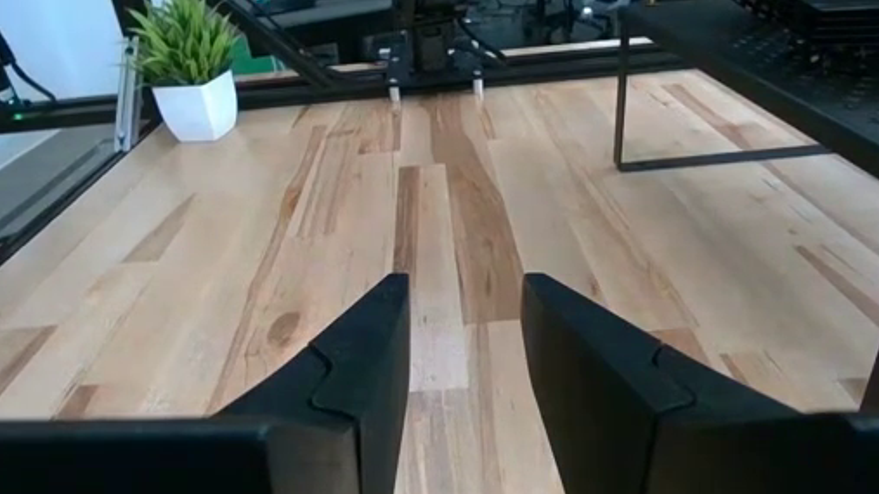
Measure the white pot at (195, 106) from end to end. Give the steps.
Actual size ≈ 8.2 cm
Edges: (161, 119), (236, 102)
Apparent size = √((236 − 161)² + (119 − 102)²) = 77 px
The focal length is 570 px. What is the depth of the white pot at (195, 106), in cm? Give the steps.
Distance from the camera = focal length × actual size / apparent size = 570 × 8.2 / 77 = 60.7 cm
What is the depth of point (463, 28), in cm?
72.3
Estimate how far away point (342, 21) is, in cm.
90.6
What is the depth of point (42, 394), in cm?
31.7
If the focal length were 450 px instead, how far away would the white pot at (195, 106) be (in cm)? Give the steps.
Distance from the camera = focal length × actual size / apparent size = 450 × 8.2 / 77 = 47.9 cm
